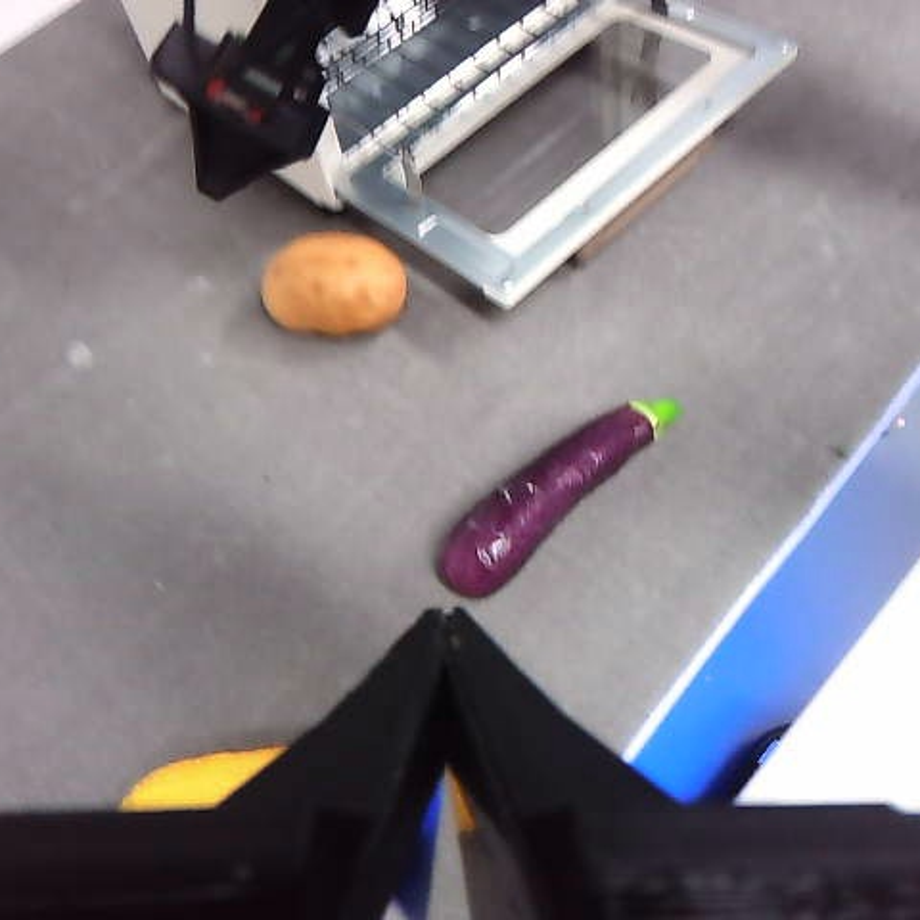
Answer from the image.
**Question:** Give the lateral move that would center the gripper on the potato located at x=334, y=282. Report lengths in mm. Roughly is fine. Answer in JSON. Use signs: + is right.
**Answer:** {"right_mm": -68}

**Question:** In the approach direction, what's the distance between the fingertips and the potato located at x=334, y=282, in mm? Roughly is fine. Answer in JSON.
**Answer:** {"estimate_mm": 431}

